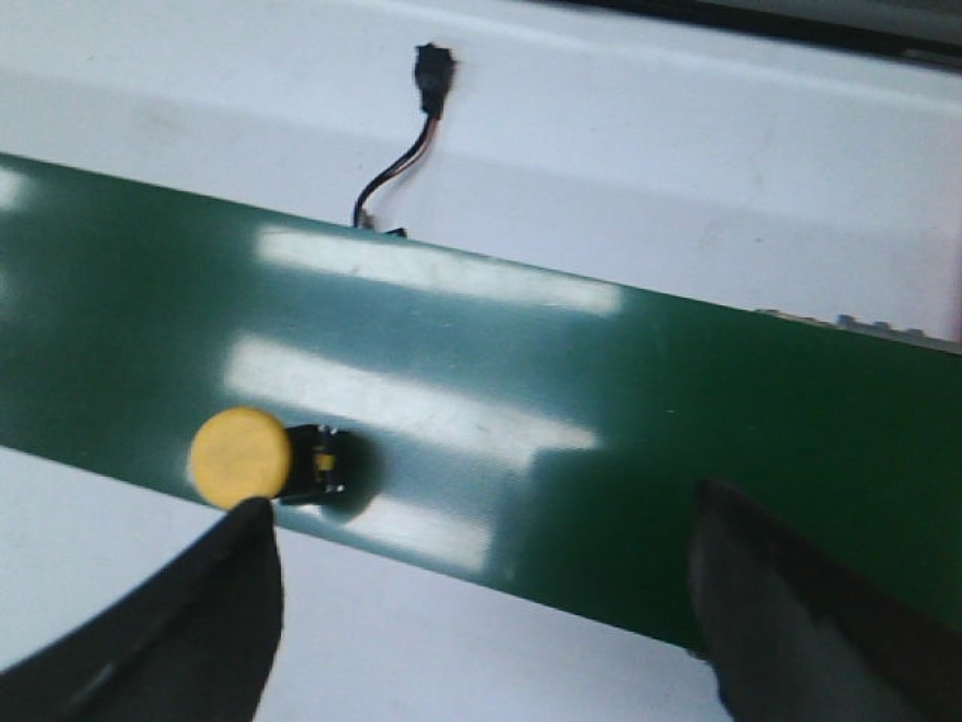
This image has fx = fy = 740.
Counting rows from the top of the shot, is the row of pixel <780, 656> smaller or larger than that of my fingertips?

larger

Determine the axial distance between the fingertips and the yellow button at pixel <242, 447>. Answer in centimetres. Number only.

14.5

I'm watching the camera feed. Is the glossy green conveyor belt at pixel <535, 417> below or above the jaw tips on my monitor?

above

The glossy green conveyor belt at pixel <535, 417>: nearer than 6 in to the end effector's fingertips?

no

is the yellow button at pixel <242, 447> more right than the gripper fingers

no

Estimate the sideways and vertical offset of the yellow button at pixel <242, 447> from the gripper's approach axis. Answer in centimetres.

left 9.1 and down 6.2

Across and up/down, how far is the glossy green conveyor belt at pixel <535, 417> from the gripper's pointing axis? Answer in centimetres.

right 2.2 and down 7.6

